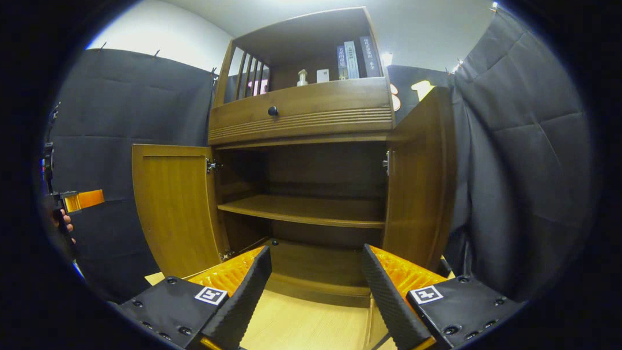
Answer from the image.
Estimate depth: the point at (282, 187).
The depth is 85.9 centimetres.

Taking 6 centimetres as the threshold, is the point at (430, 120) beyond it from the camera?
yep

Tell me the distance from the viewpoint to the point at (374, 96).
36.3 centimetres.

